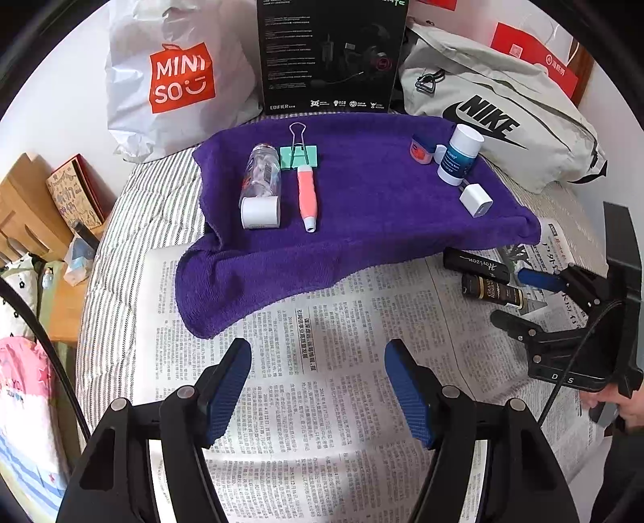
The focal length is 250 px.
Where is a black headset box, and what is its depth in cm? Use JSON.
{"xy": [309, 69], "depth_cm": 26.5}
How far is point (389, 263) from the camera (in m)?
0.210
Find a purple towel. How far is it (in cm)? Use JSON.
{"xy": [387, 207], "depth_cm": 23.5}
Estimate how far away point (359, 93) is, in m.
0.310
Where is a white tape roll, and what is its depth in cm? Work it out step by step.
Pixel: (260, 213)
Opposite edges: (259, 196), (261, 228)
Size in pixels = sqrt((261 - 259)^2 + (228 - 196)^2) = 32 px
Physical size ≈ 2.7 cm
Distance = focal length * physical size / size in pixels = 250 * 2.7 / 32 = 21.1 cm
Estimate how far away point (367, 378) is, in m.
0.167
